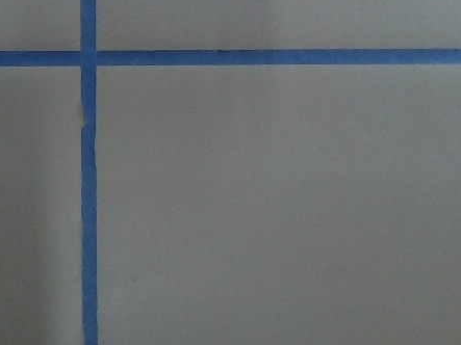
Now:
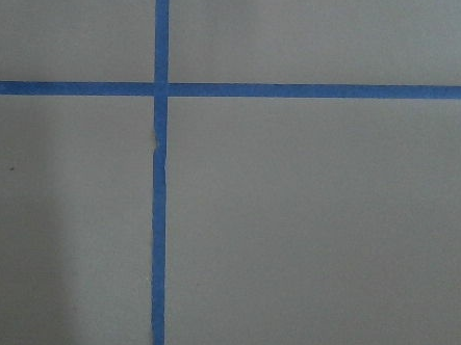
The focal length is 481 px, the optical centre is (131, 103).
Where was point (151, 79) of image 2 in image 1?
[77, 47]
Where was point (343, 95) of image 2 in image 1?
[296, 62]
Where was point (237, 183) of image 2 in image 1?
[177, 164]
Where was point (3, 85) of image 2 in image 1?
out of view
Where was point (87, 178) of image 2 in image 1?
[7, 160]
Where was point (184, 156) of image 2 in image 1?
[116, 134]
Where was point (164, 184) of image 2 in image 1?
[95, 166]
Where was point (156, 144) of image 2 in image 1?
[84, 121]
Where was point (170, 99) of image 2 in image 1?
[99, 69]
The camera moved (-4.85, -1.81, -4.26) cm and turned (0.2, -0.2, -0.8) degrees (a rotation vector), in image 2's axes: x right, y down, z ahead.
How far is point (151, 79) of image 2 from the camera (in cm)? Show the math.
Same point in image 1: (77, 47)
Lens distortion: small
Corrected for the turn = (77, 47) rotated by (-0.2, 0.2, 0.8) degrees = (79, 48)
Disparity in x = 79 - 151 = -72 px
Pixels from centre = 79 - 131 = -52 px
Depth = (focal length · move right - pixels from centre · move ahead) / disparity = (481 · (-4.85) - (-52) · (-4.26)) / (-72) = (-2332.85 - 221.52) / (-72) = -2554.37 / (-72) = 35.5 cm
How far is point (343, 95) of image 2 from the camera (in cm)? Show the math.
Same point in image 1: (296, 62)
Lens distortion: small
Corrected for the turn = (296, 62) rotated by (-0.2, 0.2, 0.8) degrees = (298, 66)
Disparity in x = 298 - 343 = -45 px
Pixels from centre = 298 - 131 = 167 px
Depth = (focal length · move right - pixels from centre · move ahead) / disparity = (481 · (-4.85) - 167 · (-4.26)) / (-45) = (-2332.85 - (-711.42)) / (-45) = -1621.43 / (-45) = 36.0 cm
